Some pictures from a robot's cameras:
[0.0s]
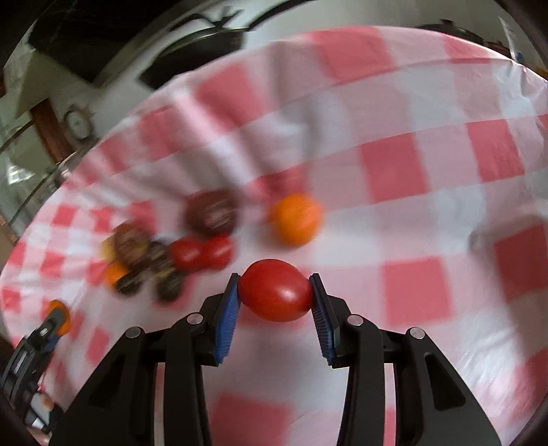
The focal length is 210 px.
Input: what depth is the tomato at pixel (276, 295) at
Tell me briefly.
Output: Around 0.096 m.
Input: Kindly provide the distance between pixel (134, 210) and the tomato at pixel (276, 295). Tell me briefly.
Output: Around 0.299 m.
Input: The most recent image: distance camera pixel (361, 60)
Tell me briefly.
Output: Estimated at 0.109 m.
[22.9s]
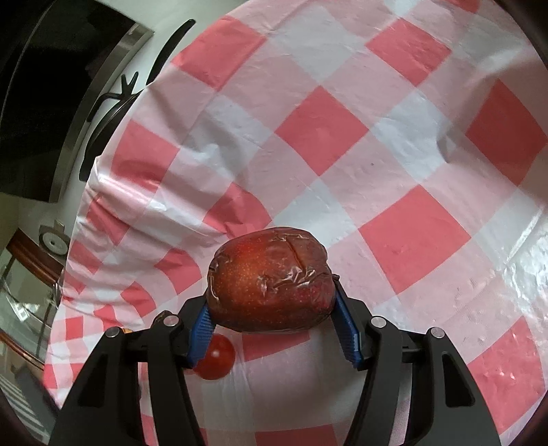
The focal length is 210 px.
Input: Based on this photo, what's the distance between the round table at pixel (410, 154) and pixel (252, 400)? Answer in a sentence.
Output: That's roughly 0.209 m.
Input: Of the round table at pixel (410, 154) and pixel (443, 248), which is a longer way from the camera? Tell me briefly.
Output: Looks like the round table at pixel (410, 154).
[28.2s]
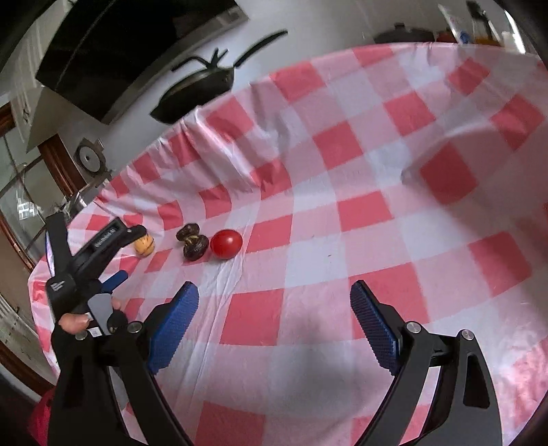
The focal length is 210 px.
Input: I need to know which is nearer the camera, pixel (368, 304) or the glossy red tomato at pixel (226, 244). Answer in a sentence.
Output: Pixel (368, 304) is closest.
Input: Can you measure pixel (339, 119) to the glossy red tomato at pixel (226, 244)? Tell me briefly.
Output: Best guess: 0.218 m.
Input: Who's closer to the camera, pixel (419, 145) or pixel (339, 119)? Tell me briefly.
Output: Closer: pixel (419, 145)
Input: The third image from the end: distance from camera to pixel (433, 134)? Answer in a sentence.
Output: Its depth is about 0.128 m.
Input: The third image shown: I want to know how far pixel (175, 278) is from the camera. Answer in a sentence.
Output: It's about 0.270 m away.
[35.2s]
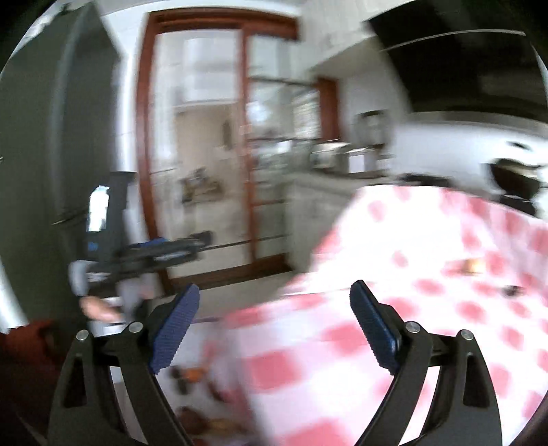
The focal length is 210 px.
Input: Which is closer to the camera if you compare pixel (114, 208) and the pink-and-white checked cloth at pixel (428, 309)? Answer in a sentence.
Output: It's pixel (114, 208).
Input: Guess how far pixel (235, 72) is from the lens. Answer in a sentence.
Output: I'd estimate 1.280 m.
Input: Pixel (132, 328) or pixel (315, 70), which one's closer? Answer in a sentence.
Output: Pixel (132, 328) is closest.
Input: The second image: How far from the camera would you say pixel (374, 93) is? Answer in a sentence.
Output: Its depth is about 0.125 m.
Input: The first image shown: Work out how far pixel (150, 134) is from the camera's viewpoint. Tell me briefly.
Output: 0.184 m from the camera.
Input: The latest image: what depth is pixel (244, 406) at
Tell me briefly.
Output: About 0.201 m.
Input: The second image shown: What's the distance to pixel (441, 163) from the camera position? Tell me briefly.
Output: Looks like 0.112 m.
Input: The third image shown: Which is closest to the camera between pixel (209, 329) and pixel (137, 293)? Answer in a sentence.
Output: The nearer one is pixel (209, 329).
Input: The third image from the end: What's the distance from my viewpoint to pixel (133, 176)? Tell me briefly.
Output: Maybe 0.160 m.
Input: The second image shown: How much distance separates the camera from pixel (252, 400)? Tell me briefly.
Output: 0.108 m from the camera.
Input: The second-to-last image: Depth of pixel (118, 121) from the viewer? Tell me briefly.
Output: 0.802 m or so.
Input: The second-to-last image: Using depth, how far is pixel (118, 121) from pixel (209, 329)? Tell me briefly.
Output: Best guess: 1.203 m.
